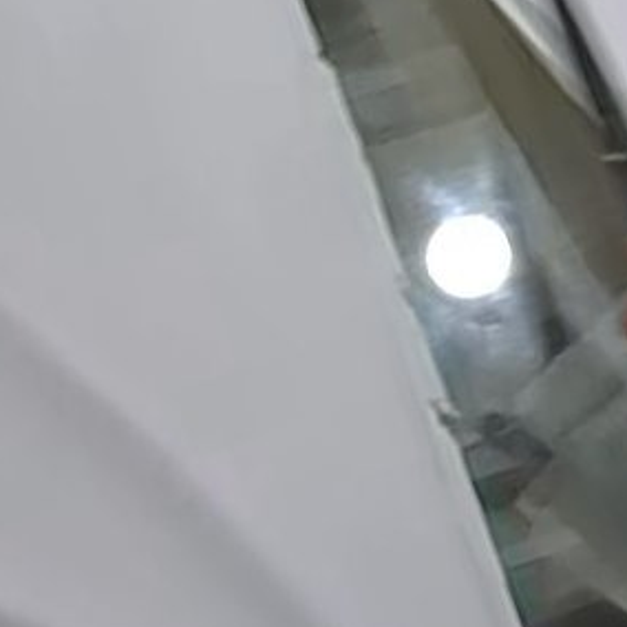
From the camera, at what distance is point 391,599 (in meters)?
0.593

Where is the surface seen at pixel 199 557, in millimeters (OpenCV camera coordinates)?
(-51, 108, 605)

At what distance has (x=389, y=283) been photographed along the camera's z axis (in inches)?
25.01

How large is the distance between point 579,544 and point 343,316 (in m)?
0.368

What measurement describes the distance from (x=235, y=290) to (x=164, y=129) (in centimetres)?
9.2

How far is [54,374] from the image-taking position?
0.614 meters

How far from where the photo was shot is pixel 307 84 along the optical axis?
66.4 cm

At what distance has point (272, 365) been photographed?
61.9 centimetres

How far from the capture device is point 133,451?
0.612 metres

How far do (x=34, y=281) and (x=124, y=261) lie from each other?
4.3 cm

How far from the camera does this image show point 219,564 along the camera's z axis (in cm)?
60.5

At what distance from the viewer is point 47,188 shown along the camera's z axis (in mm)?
640

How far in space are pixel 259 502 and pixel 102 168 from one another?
177 millimetres

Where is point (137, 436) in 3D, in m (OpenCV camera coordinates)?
(-0.080, 0.055, 0.613)

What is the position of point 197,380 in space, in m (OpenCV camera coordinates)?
(-0.053, 0.031, 0.617)

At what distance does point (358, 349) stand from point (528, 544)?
1.181ft

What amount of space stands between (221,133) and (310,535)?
19.7cm

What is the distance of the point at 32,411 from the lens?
2.011ft
